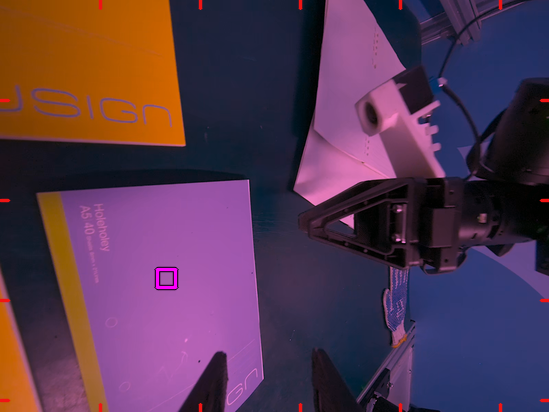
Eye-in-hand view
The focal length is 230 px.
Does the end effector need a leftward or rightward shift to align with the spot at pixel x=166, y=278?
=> That's left.
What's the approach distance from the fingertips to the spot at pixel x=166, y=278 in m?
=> Approx. 0.078 meters.
